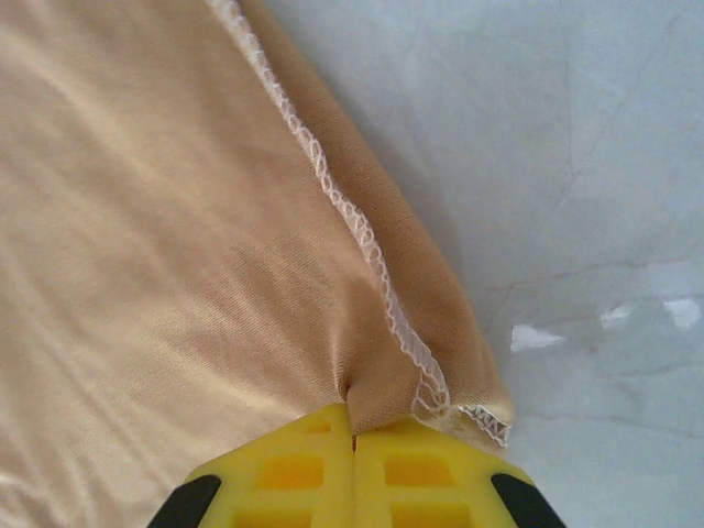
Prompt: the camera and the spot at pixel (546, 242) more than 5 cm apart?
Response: Yes.

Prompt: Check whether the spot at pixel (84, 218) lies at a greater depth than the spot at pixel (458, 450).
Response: Yes.

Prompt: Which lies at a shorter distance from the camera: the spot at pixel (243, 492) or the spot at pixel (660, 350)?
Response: The spot at pixel (243, 492).

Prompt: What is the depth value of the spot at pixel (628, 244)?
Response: 8.2 cm.

